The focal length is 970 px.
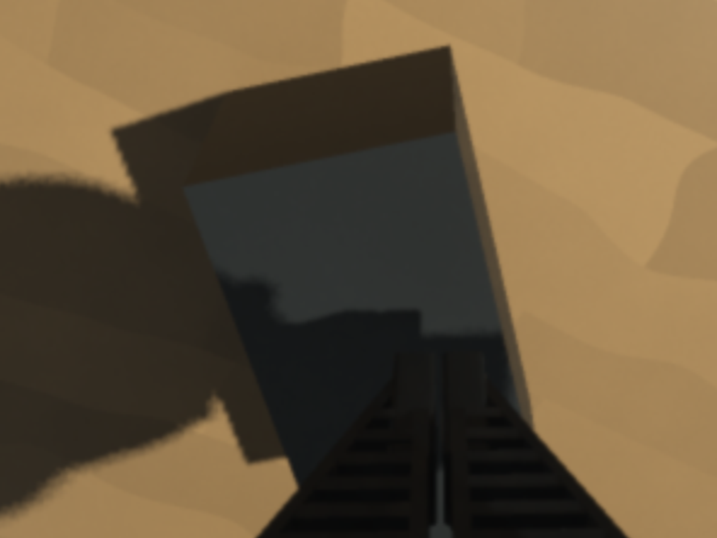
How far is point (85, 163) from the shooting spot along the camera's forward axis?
160 millimetres

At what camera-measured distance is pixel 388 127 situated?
0.125 meters

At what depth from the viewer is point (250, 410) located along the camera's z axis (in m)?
0.187

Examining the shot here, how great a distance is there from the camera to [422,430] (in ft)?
0.358

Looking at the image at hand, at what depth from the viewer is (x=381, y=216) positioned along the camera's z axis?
0.126 m

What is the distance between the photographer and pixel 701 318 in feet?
0.559

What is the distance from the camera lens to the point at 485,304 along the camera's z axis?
0.133 metres

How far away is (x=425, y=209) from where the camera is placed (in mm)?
125

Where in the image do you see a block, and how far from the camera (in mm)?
(352,243), 129 mm
